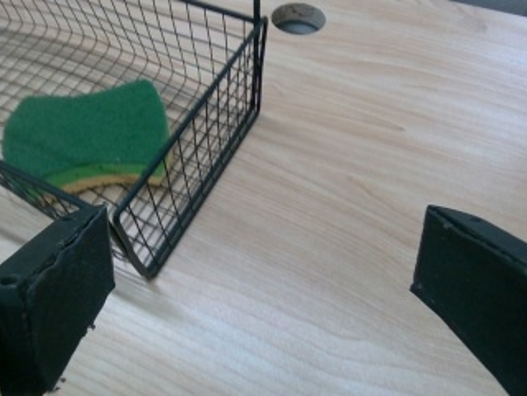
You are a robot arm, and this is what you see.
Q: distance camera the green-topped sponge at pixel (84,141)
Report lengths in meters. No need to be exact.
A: Maybe 0.22 meters.
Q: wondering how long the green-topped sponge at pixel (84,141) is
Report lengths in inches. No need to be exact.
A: Estimated 4 inches.
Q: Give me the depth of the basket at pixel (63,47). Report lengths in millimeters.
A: The camera is 305 millimeters from the basket at pixel (63,47).
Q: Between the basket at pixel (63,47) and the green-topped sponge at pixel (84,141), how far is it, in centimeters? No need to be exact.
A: I get 14 centimeters.
